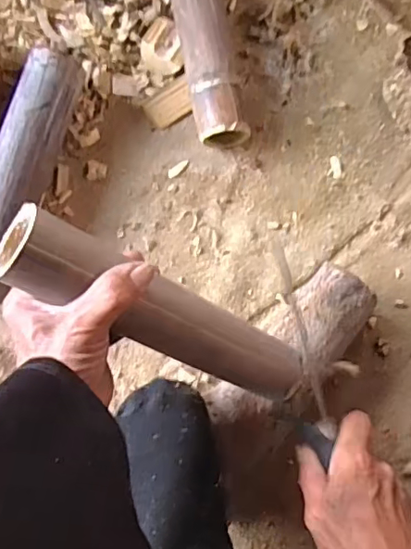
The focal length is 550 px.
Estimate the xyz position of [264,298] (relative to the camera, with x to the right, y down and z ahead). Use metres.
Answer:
(0.065, 0.026, 0.598)

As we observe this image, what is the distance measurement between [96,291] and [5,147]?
0.266 metres

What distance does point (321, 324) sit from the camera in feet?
1.748

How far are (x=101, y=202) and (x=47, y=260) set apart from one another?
0.259 metres

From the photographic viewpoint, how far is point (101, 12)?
0.649 meters

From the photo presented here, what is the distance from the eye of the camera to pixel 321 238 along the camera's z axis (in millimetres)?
608

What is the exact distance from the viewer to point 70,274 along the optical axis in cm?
38.2

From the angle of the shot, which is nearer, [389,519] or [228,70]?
[389,519]

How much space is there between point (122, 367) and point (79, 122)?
0.903ft

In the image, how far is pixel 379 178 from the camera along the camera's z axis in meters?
0.623

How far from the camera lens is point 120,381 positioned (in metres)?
0.581

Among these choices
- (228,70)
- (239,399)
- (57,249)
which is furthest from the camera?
(228,70)

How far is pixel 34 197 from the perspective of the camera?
0.594m

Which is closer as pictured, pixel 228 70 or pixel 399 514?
pixel 399 514

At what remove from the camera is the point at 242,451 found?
0.557 m

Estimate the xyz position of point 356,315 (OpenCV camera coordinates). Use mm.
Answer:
(152, 42, 538)

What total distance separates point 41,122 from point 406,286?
1.393 feet

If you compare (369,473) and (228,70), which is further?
(228,70)

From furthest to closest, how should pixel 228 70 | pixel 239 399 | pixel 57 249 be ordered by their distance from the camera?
pixel 228 70
pixel 239 399
pixel 57 249

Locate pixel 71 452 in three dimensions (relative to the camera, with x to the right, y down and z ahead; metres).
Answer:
(-0.071, 0.095, 0.294)

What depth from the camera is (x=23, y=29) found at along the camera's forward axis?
644 millimetres

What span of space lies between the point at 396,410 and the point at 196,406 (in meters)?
0.230

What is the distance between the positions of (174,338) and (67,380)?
4.23 inches
